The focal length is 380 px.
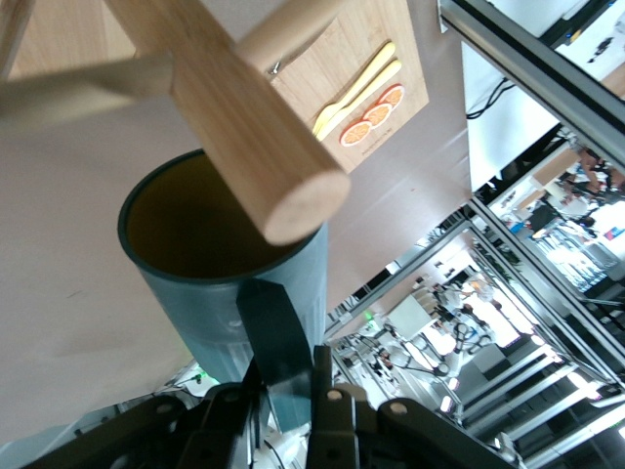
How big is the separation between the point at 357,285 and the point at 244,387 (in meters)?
1.614

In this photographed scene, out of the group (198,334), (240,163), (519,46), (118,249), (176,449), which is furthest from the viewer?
(118,249)

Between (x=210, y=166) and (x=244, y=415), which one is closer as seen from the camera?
(x=244, y=415)

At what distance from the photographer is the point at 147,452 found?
10.3cm

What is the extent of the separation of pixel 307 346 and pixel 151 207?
8.8 centimetres

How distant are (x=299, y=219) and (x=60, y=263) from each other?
508 mm

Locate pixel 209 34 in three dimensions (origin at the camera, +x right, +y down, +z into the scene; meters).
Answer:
(-0.028, -0.053, 0.097)

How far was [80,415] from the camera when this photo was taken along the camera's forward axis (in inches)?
37.10

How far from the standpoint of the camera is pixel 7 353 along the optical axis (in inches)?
22.16

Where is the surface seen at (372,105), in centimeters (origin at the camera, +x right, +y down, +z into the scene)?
(8.8, -20.7, 58.6)

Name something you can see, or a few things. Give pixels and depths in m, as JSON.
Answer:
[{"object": "cup", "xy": [186, 292], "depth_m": 0.124}]

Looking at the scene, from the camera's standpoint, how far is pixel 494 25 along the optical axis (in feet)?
1.557

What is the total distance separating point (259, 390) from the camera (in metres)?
0.129

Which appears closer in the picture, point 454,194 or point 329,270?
point 329,270

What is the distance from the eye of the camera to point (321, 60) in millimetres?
448

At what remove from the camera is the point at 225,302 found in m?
0.126

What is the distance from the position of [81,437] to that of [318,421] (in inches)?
2.44

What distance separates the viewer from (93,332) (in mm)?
663
